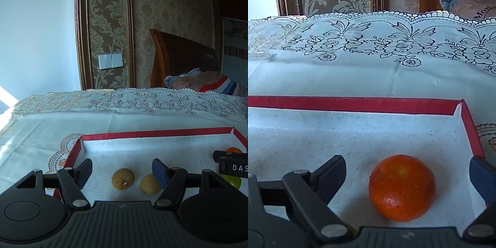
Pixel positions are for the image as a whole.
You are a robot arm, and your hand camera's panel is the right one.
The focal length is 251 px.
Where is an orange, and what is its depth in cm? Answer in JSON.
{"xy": [402, 188], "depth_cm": 13.8}
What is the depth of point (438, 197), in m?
0.165
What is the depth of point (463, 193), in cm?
16.7
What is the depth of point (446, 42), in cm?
39.4
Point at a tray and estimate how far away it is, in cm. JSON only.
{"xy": [321, 103], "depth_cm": 20.7}
